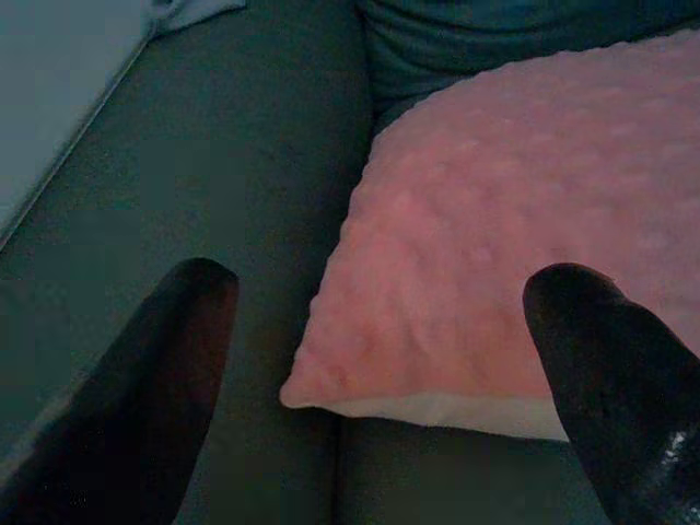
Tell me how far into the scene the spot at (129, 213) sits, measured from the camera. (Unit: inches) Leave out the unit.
8.4
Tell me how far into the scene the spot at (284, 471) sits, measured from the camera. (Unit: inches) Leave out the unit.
7.2
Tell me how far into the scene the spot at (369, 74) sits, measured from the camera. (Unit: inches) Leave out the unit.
17.2
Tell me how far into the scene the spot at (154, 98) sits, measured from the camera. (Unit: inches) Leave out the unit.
10.4
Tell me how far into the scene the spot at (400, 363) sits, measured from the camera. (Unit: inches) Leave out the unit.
6.6
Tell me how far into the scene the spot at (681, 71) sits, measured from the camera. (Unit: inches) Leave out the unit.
8.5
